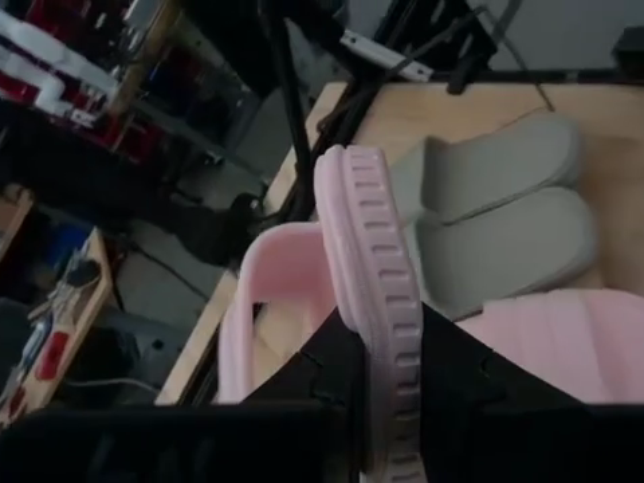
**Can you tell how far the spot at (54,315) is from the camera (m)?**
2.18 metres

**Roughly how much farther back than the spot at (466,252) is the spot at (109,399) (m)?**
2.09 metres

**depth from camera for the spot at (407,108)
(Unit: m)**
0.67 metres

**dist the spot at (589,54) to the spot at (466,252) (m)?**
0.30 metres

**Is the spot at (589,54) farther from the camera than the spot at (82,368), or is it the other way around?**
The spot at (82,368)

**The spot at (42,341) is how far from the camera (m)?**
2.17 metres

